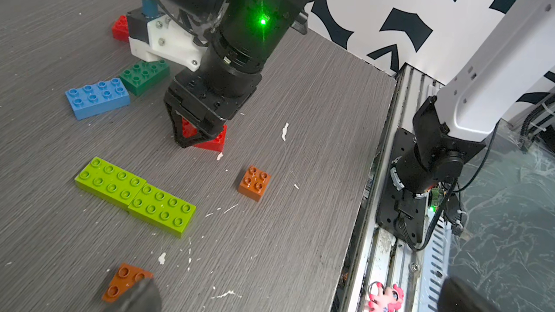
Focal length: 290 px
Input: Select the object closer to the gripper's fingertips: the lime brick at (104, 180) or the blue brick at (92, 100).
Output: the lime brick
Input: which way does the lime brick at (104, 180) need to move to get to the orange-brown brick at (256, 180)? left or right?
Output: right
Input: Is 50 cm of forward travel enough to carry the fingertips beyond the point where they line up with the orange-brown brick at (256, 180)?
Output: yes
